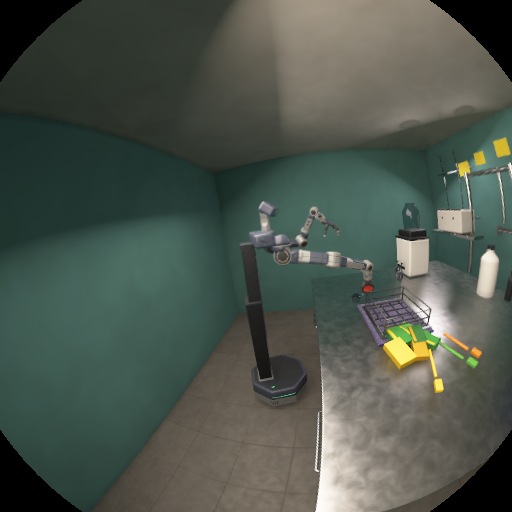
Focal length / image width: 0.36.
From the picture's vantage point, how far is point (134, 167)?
1.312 meters

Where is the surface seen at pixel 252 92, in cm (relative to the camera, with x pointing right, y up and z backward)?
(-2.6, 123.6, -102.7)

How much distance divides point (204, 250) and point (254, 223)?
976mm

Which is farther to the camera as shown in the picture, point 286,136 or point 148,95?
point 286,136

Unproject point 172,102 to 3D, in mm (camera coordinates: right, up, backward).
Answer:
(-612, 1124, -940)

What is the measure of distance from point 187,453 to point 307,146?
3.713 m

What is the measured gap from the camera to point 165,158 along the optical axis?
1.742 metres

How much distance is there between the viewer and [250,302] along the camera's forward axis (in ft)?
4.175

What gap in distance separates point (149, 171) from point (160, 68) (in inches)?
43.14

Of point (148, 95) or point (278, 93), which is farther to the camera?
point (278, 93)

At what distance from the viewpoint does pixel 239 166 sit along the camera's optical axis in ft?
9.420

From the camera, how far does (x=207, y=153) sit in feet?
6.879

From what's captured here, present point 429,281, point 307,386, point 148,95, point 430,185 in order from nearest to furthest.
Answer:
point 148,95, point 429,281, point 307,386, point 430,185

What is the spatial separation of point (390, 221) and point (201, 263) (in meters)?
2.991

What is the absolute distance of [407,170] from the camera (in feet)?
7.172

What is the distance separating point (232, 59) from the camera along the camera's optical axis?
0.648 metres

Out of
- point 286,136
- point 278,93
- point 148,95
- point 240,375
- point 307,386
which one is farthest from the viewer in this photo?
point 286,136

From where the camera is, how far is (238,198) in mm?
2990

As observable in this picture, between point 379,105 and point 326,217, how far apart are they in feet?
6.056

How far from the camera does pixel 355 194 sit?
99.78 inches

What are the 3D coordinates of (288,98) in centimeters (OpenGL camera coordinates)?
(26.9, 130.4, -113.9)

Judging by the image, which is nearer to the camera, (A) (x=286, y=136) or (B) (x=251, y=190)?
(A) (x=286, y=136)

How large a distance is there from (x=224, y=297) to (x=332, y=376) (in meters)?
2.416
